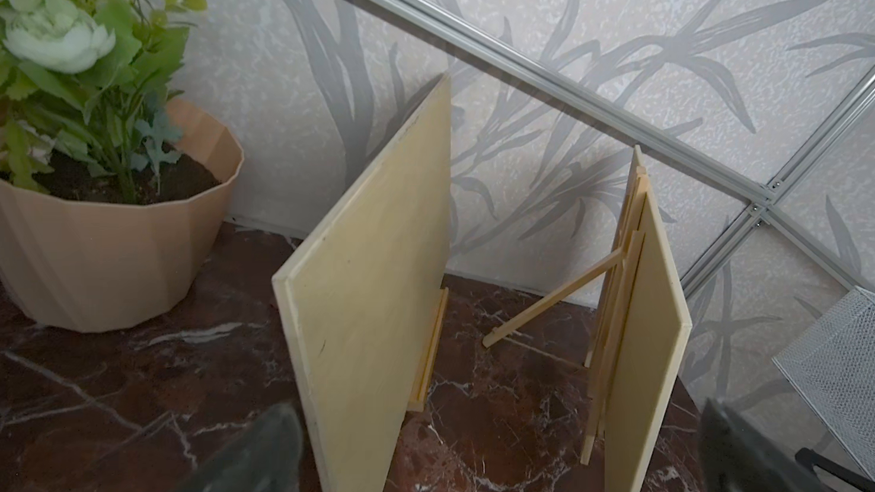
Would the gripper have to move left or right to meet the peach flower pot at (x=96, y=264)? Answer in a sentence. Compared with the jaws, the peach flower pot is off to the left.
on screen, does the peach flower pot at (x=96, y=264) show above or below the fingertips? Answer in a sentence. In the camera image, the peach flower pot at (x=96, y=264) is above the fingertips.
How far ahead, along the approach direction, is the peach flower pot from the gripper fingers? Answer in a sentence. The along-axis distance from the fingertips to the peach flower pot works out to 22.4 cm.
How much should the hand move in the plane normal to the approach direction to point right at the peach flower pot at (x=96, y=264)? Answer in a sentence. In the gripper's frame, pointing the fingers straight at the peach flower pot at (x=96, y=264) calls for a shift of 34.9 cm left and 11.9 cm down.
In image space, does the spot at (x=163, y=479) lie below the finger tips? Yes.
